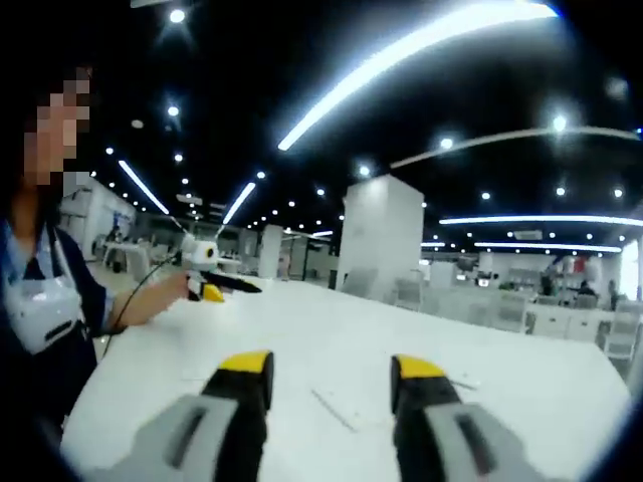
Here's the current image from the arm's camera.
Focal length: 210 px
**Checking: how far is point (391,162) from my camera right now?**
120.4 in.

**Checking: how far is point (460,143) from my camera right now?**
83.5 in.

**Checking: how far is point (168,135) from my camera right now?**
89.9 in.

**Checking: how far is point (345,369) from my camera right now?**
14.2 in.

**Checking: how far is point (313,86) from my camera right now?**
68.7 in.

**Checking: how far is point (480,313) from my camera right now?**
35.0 in.

